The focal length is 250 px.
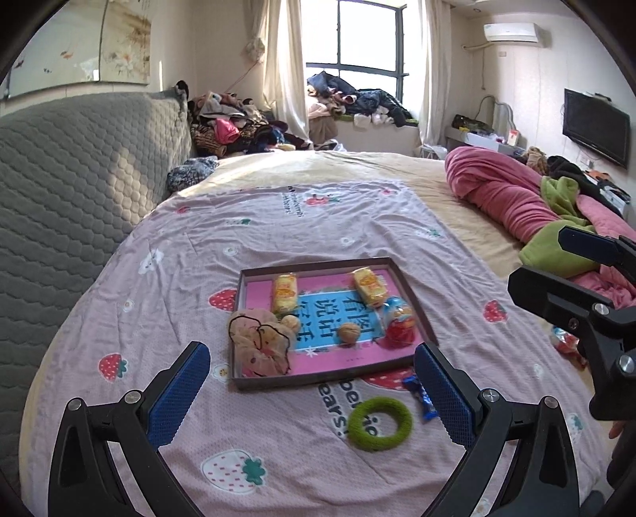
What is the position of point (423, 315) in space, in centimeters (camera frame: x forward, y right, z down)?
(37.7, 18.1, 7.1)

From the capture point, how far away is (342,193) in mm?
826

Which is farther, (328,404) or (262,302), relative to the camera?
(262,302)

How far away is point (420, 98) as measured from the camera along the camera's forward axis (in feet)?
7.163

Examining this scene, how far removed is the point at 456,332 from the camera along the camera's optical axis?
1.206 feet

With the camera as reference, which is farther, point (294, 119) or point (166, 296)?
point (294, 119)

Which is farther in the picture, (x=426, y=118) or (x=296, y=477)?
(x=426, y=118)

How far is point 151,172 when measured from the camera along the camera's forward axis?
2.832 feet

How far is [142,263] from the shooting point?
1.666ft

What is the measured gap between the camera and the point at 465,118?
225.5 cm

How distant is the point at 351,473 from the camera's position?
210mm

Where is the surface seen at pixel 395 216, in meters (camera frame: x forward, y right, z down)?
(0.679, 0.237, -0.163)

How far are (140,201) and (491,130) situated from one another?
367.0 centimetres

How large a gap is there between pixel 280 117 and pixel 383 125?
1.222m

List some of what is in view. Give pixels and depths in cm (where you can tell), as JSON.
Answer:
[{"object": "black hair tie", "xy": [258, 342]}, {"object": "bed", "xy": [119, 278], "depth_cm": 45.6}, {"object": "red-and-blue snack pouch", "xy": [399, 320], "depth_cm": 34.1}, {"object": "grey quilted headboard", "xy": [79, 167]}, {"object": "shallow brown tray", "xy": [410, 296]}]

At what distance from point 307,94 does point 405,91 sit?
63.97 inches

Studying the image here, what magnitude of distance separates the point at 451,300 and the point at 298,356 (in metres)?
0.309

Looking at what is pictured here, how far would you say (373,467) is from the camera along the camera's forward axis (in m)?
0.212
